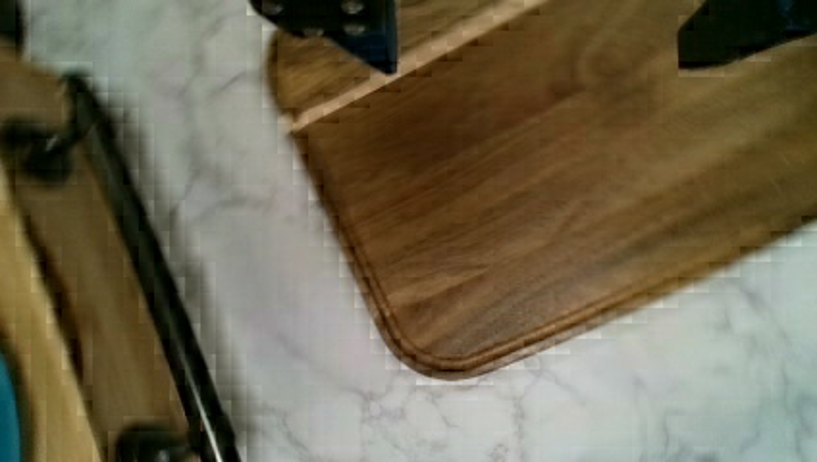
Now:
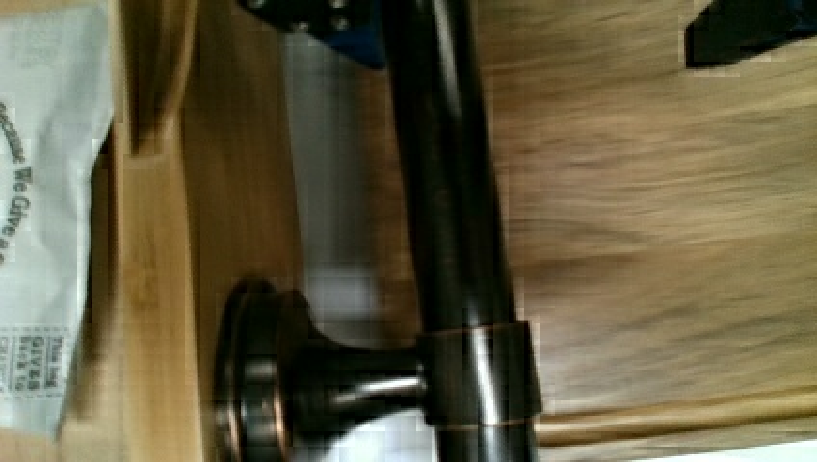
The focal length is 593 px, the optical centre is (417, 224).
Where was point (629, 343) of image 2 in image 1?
[494, 315]
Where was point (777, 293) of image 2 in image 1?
[552, 272]
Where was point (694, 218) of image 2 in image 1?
[506, 249]
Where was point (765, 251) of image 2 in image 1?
[542, 254]
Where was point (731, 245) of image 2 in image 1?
[526, 256]
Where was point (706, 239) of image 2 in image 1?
[514, 257]
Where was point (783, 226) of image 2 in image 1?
[547, 240]
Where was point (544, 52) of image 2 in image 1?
[418, 193]
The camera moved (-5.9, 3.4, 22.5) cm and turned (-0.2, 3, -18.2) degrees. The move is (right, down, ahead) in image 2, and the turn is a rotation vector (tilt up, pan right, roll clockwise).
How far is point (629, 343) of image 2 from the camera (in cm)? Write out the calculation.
Same point in image 1: (494, 315)
Lens distortion: small
Corrected for the turn = (494, 315) rotated by (0.2, -3, 18.2) degrees = (431, 327)
Disparity in x = 431 - 629 = -198 px
Pixels from centre = 431 - 417 = 14 px
Depth = (focal length · move right - pixels from centre · move ahead) / disparity = (593 · (-5.9) - 14 · 22.5) / (-198) = (-3498.7 - 315) / (-198) = -3813.7 / (-198) = 19.3 cm
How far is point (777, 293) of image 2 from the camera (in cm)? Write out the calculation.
Same point in image 1: (552, 272)
Lens distortion: small
Corrected for the turn = (552, 272) rotated by (0.2, -3, 18.2) degrees = (499, 304)
Disparity in x = 499 - 777 = -278 px
Pixels from centre = 499 - 417 = 82 px
Depth = (focal length · move right - pixels from centre · move ahead) / disparity = (593 · (-5.9) - 82 · 22.5) / (-278) = (-3498.7 - 1845) / (-278) = -5343.7 / (-278) = 19.2 cm
